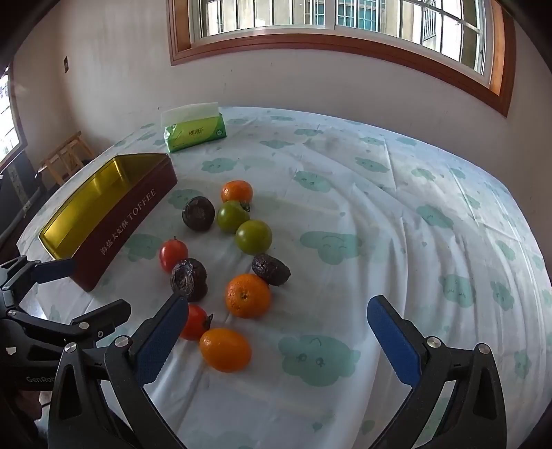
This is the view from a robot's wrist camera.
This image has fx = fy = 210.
Q: Tell me how far into the scene the spot at x=227, y=174 sits, measured from the camera. No need to be exact.
A: The camera's distance to the spot at x=227, y=174 comes out to 326 millimetres.
Q: In terms of distance to the camera, which is greater: the spot at x=383, y=319 or the spot at x=114, y=274?
A: Comparing the spot at x=383, y=319 with the spot at x=114, y=274, the object at greater depth is the spot at x=114, y=274.
Q: Of the spot at x=424, y=204 and the spot at x=164, y=125, which is a longer way from the camera?
A: Between the spot at x=424, y=204 and the spot at x=164, y=125, the one lying at greater depth is the spot at x=164, y=125.
Q: The spot at x=279, y=236 and the spot at x=435, y=334: which one is nearer to the camera?
A: Measured from the camera, the closer of the spot at x=279, y=236 and the spot at x=435, y=334 is the spot at x=435, y=334.
Q: What distance is there between the spot at x=164, y=125 and the spot at x=279, y=236? No need to be exact.
A: As the crow flies, the spot at x=164, y=125 to the spot at x=279, y=236 is 367 millimetres.
